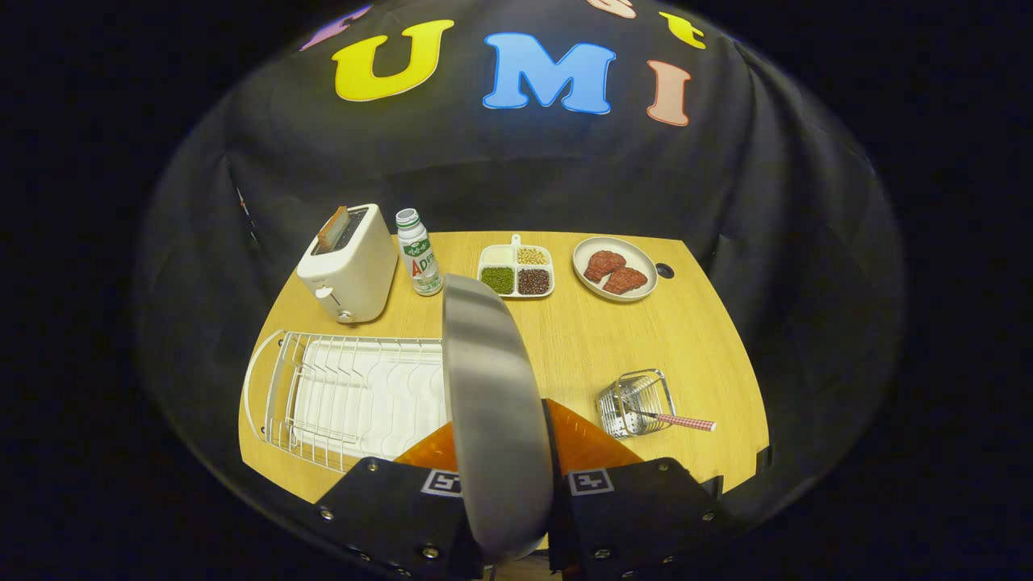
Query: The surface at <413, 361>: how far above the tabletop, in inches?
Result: 0.6 in
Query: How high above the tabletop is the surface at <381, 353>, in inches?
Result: 0.6 in
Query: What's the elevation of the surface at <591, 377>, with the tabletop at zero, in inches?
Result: 0.0 in
